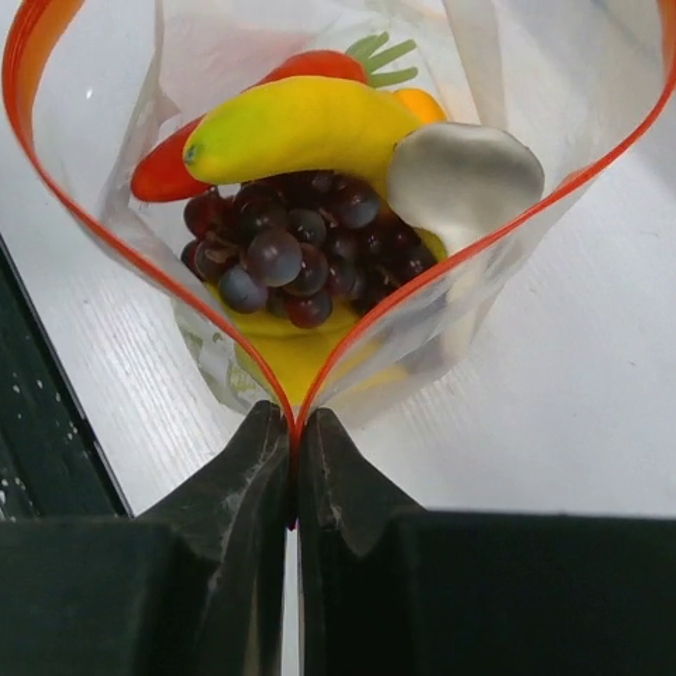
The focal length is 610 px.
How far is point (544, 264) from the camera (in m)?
0.369
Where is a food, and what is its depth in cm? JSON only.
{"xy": [306, 123], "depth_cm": 20.0}
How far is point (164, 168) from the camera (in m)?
0.211
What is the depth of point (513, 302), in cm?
36.8
